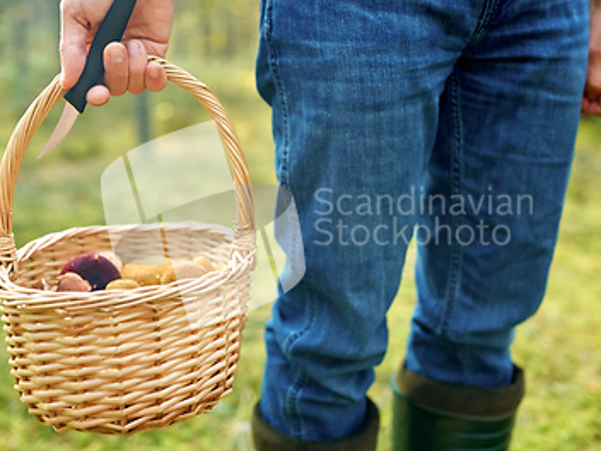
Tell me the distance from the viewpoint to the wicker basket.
59.5 centimeters
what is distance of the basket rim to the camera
58.2 centimeters
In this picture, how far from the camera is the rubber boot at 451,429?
80.4 centimeters
